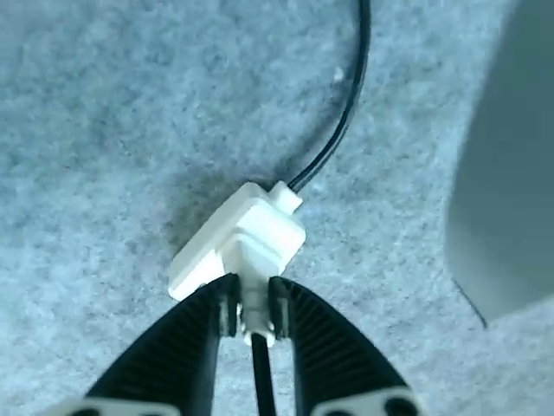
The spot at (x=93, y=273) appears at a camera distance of 16.8 cm.
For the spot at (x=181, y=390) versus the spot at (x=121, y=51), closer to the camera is the spot at (x=181, y=390).
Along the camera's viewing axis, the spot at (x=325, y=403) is 7.9 cm out.
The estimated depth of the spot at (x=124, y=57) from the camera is 13.4 cm.
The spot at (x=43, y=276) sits 16.8 cm from the camera.
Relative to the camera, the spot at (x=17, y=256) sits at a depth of 16.4 cm.
